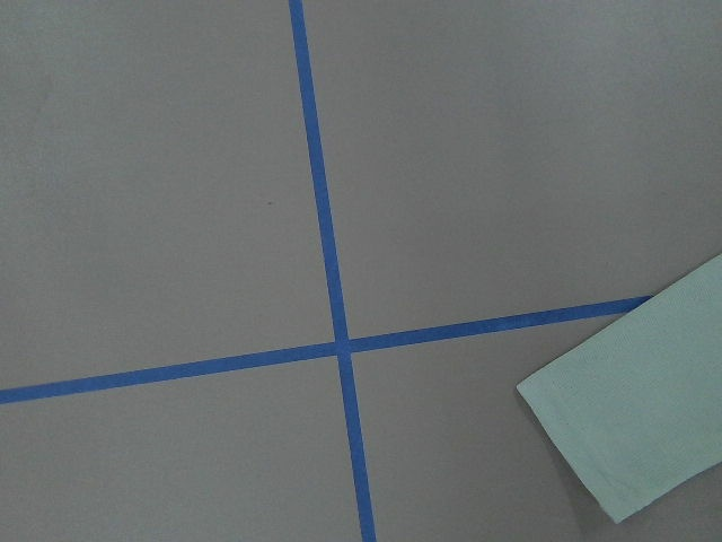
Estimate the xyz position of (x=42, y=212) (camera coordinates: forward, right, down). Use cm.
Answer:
(39.1, -23.8, -4.6)

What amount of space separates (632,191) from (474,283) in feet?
0.46

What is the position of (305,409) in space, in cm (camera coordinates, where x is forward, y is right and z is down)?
(38.5, -4.1, 9.9)

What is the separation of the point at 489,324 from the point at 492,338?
0.01 meters

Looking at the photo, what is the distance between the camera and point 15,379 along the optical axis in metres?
0.38

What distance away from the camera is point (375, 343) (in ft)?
1.28

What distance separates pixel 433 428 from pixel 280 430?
0.369 ft

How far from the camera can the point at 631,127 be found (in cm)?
40.1

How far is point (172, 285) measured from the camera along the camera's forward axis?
1.276 feet

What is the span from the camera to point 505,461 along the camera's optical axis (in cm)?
38.6

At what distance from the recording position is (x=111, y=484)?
0.38 metres

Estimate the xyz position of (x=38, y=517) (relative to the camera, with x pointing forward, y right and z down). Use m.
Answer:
(0.380, -0.235, 0.177)

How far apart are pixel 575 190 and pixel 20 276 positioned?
42.0 centimetres

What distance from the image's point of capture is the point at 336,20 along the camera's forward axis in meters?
0.40

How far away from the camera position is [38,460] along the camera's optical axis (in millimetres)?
382

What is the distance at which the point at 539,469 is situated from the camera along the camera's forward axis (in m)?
0.39

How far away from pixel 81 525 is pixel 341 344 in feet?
0.75

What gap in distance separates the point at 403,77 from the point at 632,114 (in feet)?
0.58
